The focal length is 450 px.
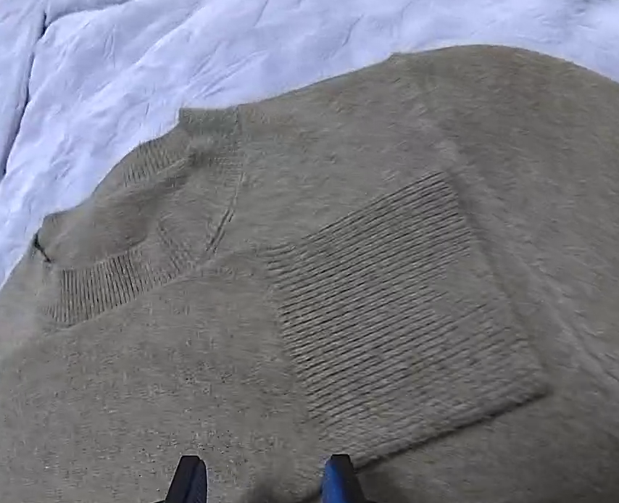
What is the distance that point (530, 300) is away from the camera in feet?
0.406

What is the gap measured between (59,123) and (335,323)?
327 millimetres

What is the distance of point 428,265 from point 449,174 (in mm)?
34

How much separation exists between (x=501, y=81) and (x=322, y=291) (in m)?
0.108

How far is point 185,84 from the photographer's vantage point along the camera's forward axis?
233mm

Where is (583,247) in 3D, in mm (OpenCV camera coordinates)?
(86, -6, 122)

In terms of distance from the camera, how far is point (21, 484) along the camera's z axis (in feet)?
0.569

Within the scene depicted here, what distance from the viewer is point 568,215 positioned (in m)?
0.128

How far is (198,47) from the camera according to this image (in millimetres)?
242

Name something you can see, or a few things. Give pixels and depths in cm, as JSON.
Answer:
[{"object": "ribbed sleeve cuff", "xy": [404, 312], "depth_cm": 13.9}]

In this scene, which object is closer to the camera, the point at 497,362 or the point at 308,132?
the point at 497,362

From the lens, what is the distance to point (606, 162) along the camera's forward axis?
12.8 centimetres

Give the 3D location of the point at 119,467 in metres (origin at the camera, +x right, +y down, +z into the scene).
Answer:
(-0.079, 0.087, 0.156)

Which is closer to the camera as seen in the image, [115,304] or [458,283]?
[458,283]

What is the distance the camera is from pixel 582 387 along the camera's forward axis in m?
0.107

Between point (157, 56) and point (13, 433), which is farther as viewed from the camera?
point (157, 56)

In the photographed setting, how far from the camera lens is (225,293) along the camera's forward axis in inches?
6.72

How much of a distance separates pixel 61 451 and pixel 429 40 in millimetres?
252
